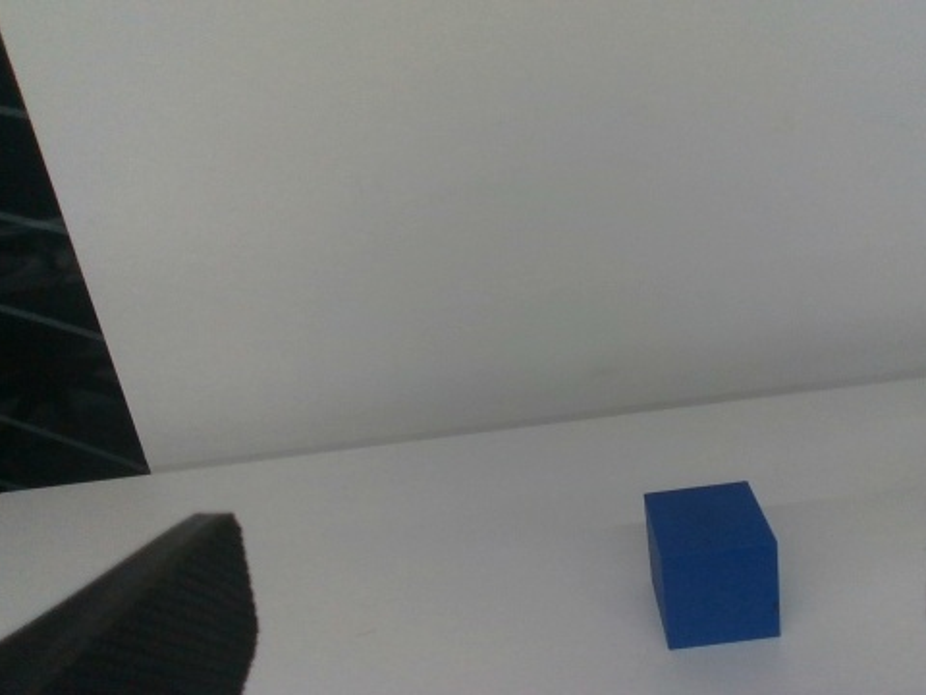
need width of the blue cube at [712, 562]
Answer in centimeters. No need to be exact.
5

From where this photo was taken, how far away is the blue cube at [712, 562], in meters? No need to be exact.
0.37

